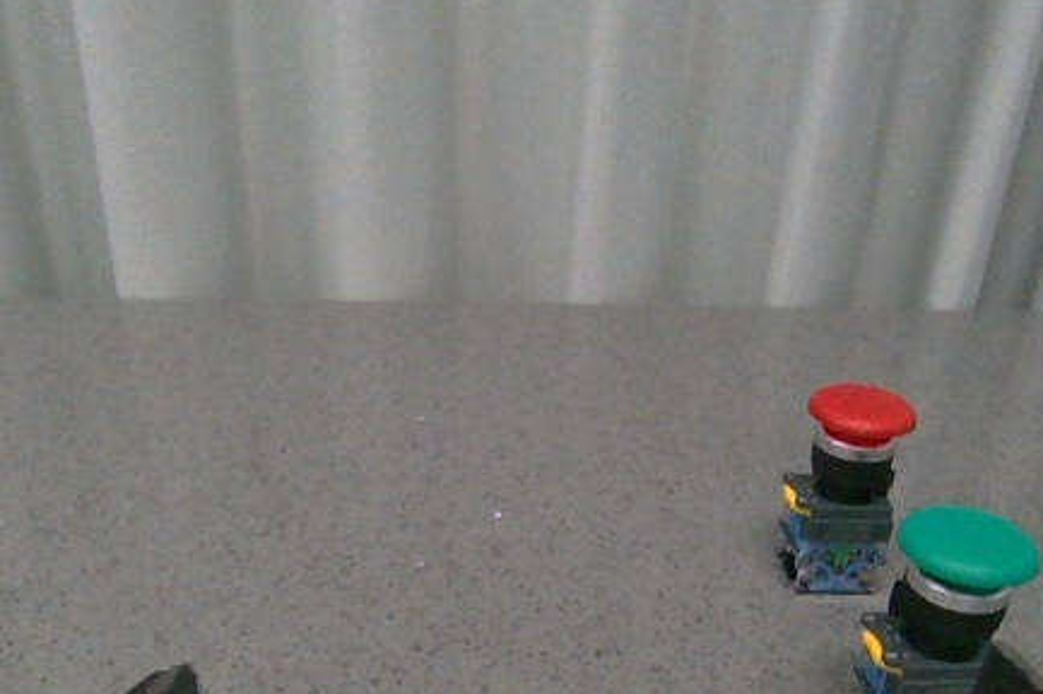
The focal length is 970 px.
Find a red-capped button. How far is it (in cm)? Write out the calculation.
Position in the image: (858, 413)
Edges: (812, 415), (916, 415)
Size in pixels = 916 − 812 = 104 px
Actual size ≈ 3.7 cm
Depth = focal length × actual size / size in pixels = 970 × 3.7 / 104 = 34.5 cm
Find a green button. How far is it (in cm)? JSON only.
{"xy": [959, 545], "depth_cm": 27.2}
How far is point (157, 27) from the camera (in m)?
0.60
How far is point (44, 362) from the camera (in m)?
0.58
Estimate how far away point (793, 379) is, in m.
0.56
